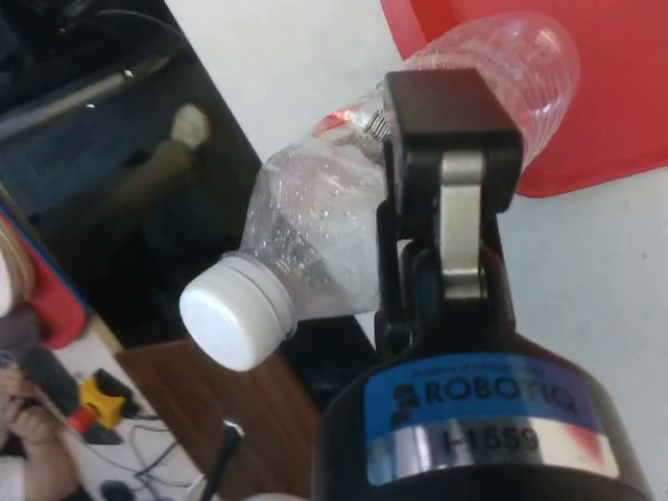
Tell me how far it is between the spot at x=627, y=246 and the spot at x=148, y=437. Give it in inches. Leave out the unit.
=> 40.5
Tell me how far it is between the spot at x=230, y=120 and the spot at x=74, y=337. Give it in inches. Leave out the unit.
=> 30.7
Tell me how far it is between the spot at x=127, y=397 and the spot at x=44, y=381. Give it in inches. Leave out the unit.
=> 10.4
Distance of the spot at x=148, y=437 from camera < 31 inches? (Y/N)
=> N
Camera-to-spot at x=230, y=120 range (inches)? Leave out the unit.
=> 66.1
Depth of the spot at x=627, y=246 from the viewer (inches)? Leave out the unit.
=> 18.1
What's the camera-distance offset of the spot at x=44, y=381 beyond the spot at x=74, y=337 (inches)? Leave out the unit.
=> 8.4
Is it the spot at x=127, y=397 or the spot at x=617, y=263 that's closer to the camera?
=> spot at x=617, y=263
